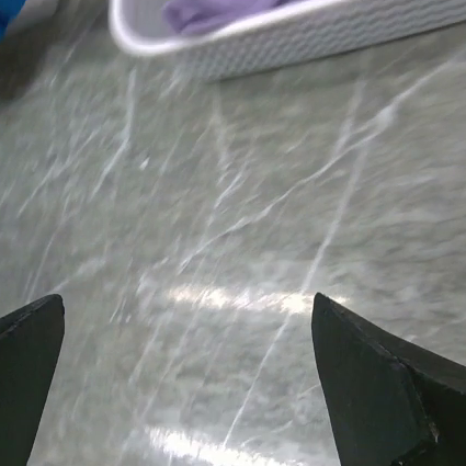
**Does the part of the white plastic lattice basket near column 334, row 22 fall inside the left half of the frame?**
no

**If the white plastic lattice basket near column 334, row 22 swapped spots with whatever lies at the centre of the frame, would the centre item head right or left?**
right

